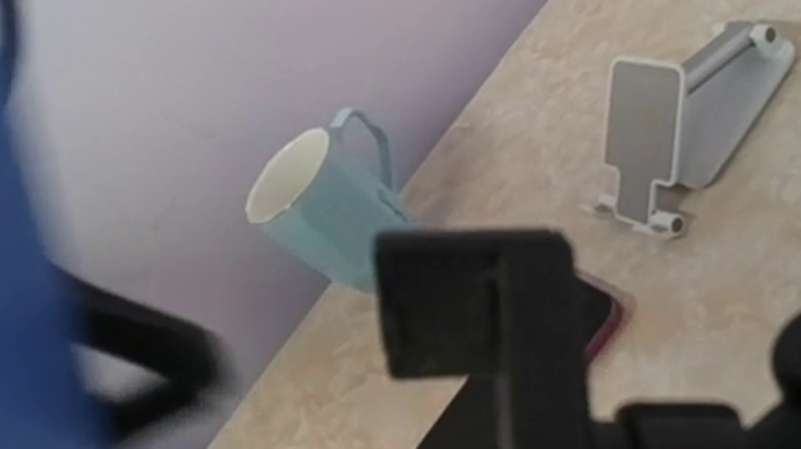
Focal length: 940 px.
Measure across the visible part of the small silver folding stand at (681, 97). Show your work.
True size ≈ 14.0 cm
Edges: (605, 216), (729, 24)
Size in the image = √((729 − 605)² + (216 − 24)²) = 229 px
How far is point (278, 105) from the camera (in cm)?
74.7
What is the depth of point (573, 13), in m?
0.752
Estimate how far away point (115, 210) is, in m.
0.699
